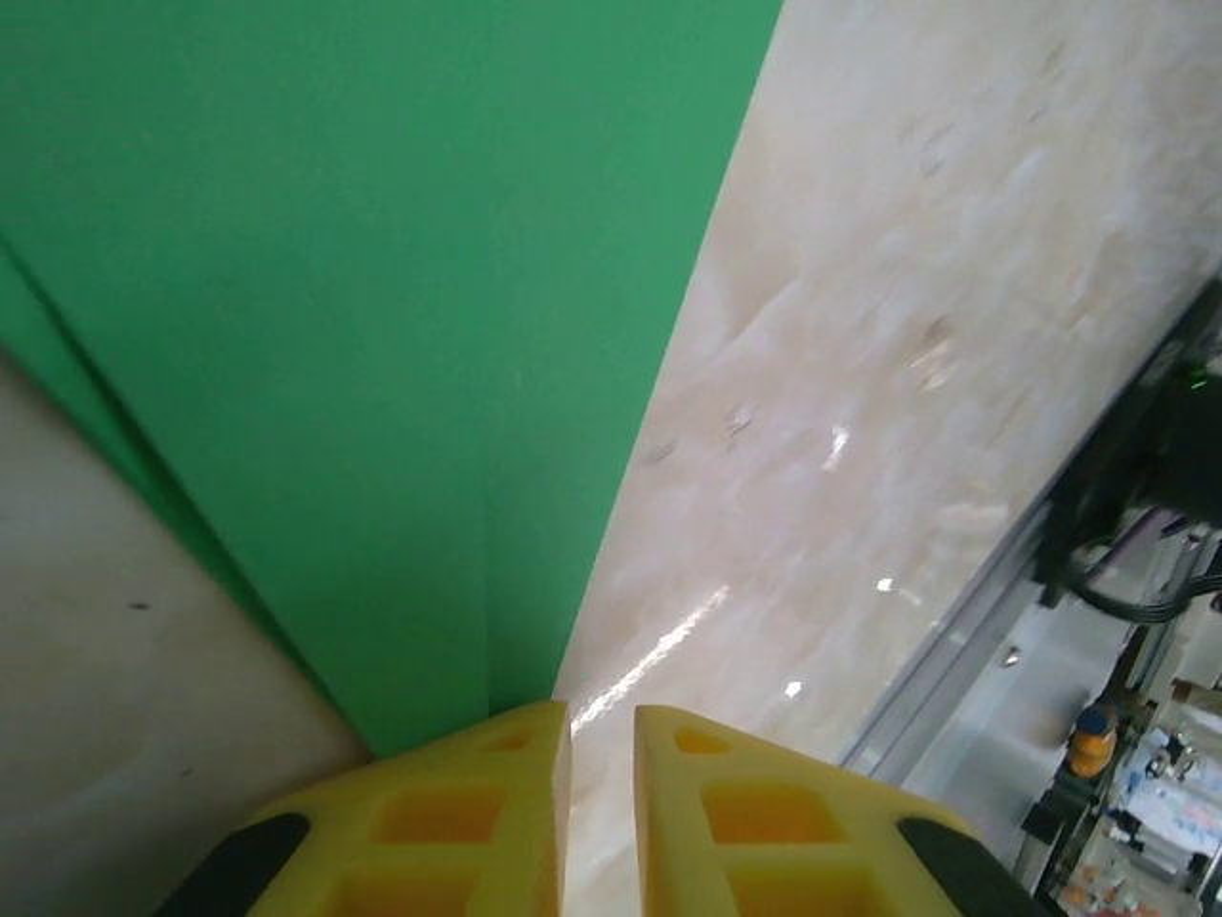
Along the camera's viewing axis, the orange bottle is 65.5 cm out.
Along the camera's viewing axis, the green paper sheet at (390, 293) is 6.0 cm out.
